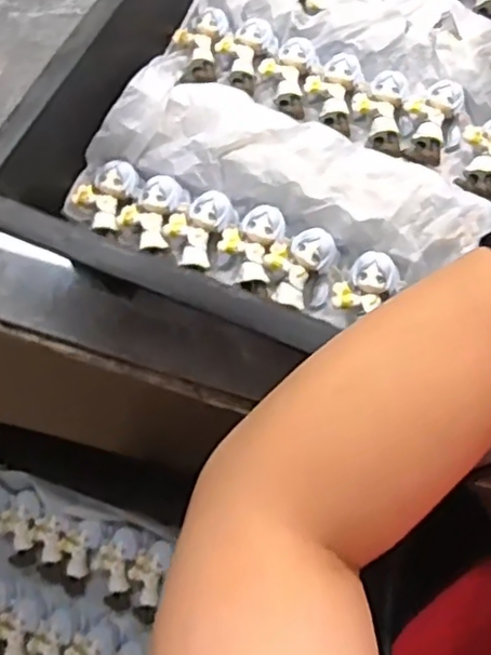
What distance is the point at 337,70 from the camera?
426mm

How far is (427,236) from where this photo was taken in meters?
0.388

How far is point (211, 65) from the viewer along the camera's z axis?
0.443 meters

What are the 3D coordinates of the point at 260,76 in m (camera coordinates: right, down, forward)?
(0.010, -0.181, 0.444)

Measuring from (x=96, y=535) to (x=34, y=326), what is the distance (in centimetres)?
34.3

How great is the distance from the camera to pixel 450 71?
16.63 inches

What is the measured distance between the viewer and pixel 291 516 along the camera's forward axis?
0.796 ft

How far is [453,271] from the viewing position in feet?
0.865

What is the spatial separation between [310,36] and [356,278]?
0.629 feet

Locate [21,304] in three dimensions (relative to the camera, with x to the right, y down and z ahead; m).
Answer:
(-0.136, -0.021, 0.434)

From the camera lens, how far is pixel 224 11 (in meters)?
0.452

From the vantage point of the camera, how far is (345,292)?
1.280 ft

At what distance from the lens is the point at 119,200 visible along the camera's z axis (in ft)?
1.383

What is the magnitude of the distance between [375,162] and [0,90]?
0.944 feet

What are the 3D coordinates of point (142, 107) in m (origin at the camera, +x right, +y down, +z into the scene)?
(-0.065, -0.140, 0.401)
